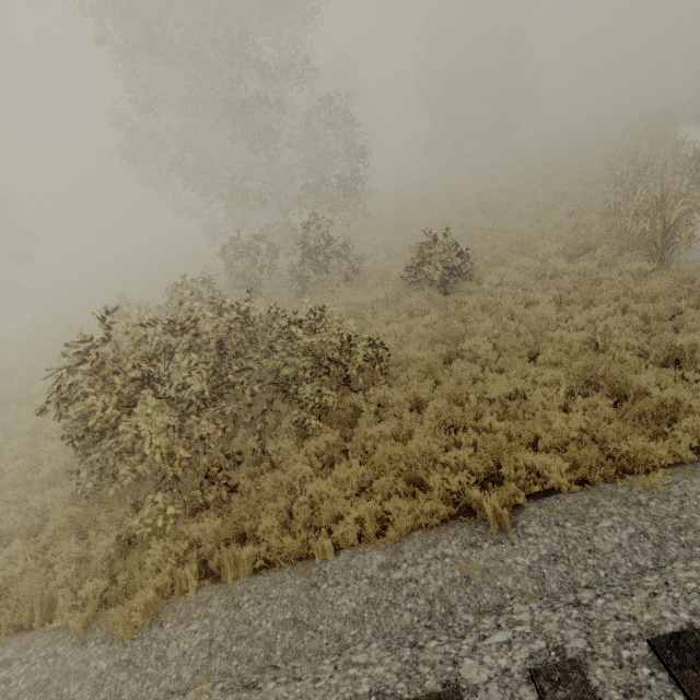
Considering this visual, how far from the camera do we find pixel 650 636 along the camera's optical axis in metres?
3.04

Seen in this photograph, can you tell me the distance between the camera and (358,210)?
70.3 ft

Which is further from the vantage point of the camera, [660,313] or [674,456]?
[660,313]

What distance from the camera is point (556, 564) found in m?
3.81

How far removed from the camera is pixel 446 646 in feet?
11.0

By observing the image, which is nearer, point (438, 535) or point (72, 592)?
point (438, 535)

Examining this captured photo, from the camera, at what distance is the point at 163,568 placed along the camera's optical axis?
4.87m

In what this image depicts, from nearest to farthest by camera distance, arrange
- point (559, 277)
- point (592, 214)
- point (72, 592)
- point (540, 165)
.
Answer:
point (72, 592)
point (559, 277)
point (592, 214)
point (540, 165)

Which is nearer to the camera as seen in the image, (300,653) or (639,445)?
(300,653)

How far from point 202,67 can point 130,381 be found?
17484 mm

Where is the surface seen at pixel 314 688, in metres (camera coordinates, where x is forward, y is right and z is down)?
(3.32, -0.34, 3.22)

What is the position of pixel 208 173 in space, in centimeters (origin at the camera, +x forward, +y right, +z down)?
(2061, -834, -1040)

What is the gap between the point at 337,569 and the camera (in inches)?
173

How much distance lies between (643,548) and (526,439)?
1.78 meters

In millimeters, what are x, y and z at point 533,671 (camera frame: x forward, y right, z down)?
(2996, 1568, 2748)

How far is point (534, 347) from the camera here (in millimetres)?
7695

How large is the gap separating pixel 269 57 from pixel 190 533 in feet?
78.6

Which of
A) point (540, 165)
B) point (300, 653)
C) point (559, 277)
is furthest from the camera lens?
point (540, 165)

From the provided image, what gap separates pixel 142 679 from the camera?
3.85m
